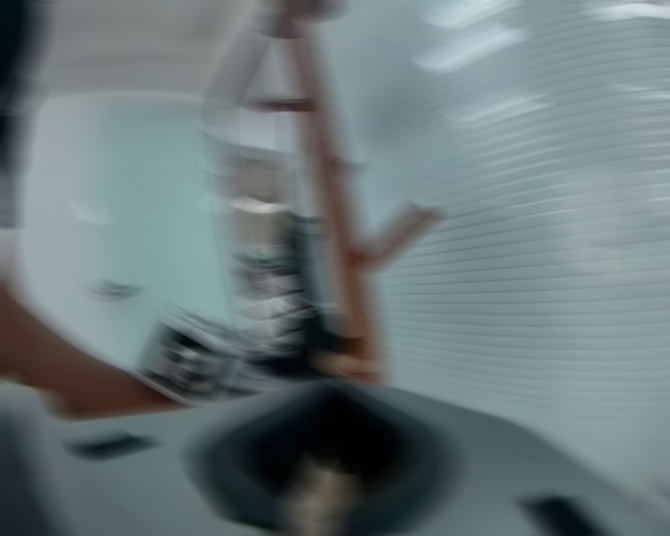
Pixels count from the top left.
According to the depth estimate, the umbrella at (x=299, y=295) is 23 cm from the camera.
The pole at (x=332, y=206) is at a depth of 22 cm.
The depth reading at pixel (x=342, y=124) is 53 cm.
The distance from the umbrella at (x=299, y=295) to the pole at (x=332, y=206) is 10 cm.
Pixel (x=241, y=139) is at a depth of 154 cm.
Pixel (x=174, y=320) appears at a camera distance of 15 cm.
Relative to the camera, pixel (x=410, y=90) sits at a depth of 38 cm.
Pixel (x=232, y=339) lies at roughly 21 cm from the camera.
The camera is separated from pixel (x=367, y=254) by 21 cm.
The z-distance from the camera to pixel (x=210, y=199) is 127 cm.
